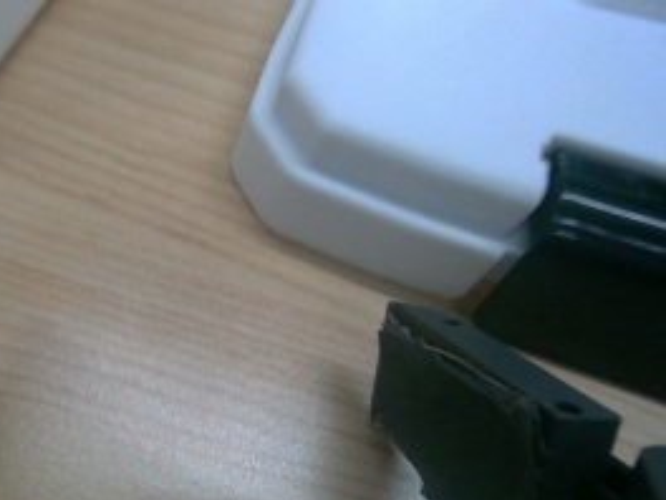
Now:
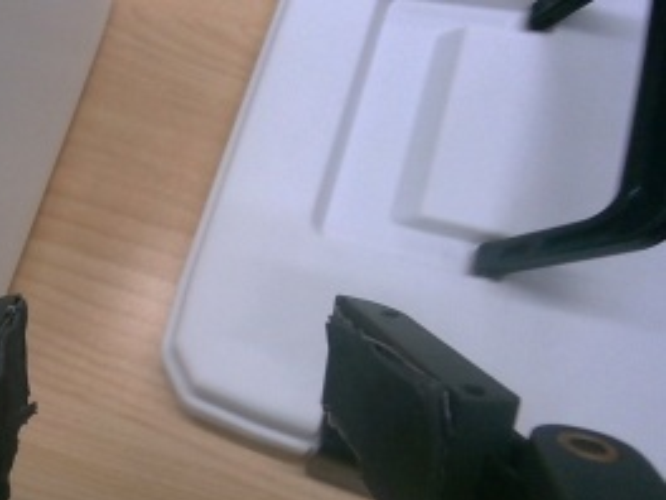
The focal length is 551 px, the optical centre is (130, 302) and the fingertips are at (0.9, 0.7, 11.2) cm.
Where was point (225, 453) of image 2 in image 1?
[332, 295]
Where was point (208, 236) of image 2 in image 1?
out of view
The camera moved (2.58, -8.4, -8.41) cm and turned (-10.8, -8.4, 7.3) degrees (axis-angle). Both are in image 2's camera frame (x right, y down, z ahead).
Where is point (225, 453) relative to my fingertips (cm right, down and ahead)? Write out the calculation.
In image 1: (332, 295)
Lens distortion: small
With the camera's turn undone = (332, 295) rotated by (10.8, 8.4, -7.3) degrees = (427, 152)
Disparity in y = 152 − 453 = -301 px
Pixels from centre = 152 − 302 = -150 px
Depth = (focal length × move down − pixels from centre × move ahead) ÷ disparity = (551 × (-8.4) − (-150) × (-8.41)) ÷ (-301) = (-4628.4 − 1261.5) ÷ (-301) = -5889.9 ÷ (-301) = 19.6 cm
Right of the camera = (x − centre x) × depth ÷ focal length = (225 − 130) × 19.6 ÷ 551 = 3.4 cm
Down from the camera = (y − centre y) × depth ÷ focal length = (453 − 302) × 19.6 ÷ 551 = 5.4 cm
Offset = (right, down, depth) − fingertips = (3.4, 5.4, 19.6) − (0.9, 0.7, 11.2) = (2.5, 4.7, 8.4) cm
Between the fingers? no
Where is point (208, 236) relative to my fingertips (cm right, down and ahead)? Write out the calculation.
In image 1: out of view, so can't triangulate
Estimated depth ≈ 18.8 cm
Right of the camera = (x − centre x) × depth ÷ focal length = (208 − 130) × 18.8 ÷ 551 = 2.7 cm
Down from the camera = (y − centre y) × depth ÷ focal length = (236 − 302) × 18.8 ÷ 551 = -2.3 cm
Offset = (right, down, depth) − fingertips = (2.7, -2.3, 18.8) − (0.9, 0.7, 11.2) = (1.8, -3.0, 7.6) cm
Between the fingers? no
